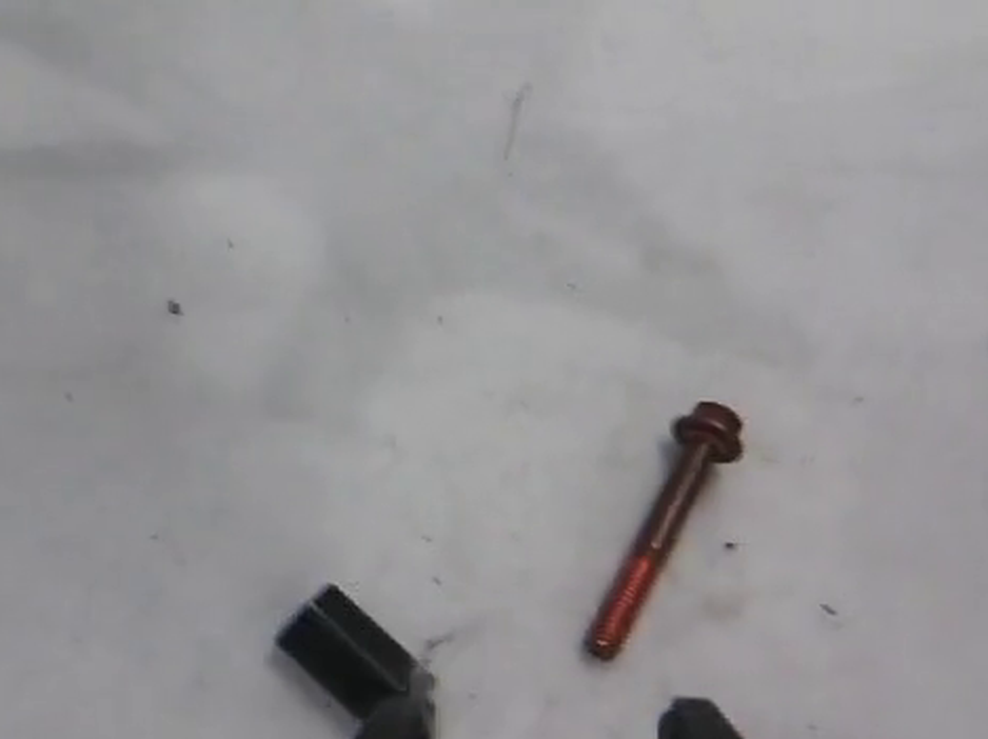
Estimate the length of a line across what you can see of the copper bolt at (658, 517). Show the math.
Actual size ≈ 6.8 cm
Opposite edges: (590, 629), (727, 407)
Size in the image = √((727 - 590)² + (629 - 407)²) = 261 px
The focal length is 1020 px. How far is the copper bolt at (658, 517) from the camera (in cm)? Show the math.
Depth = focal length · actual size / size in the image = 1020 · 6.8 / 261 = 26.6 cm
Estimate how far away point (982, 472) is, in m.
0.301
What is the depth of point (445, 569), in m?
0.243
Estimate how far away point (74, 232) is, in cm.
23.7
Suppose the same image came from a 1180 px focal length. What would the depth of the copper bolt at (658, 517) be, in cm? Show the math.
Depth = focal length · actual size / size in the image = 1180 · 6.8 / 261 = 30.7 cm
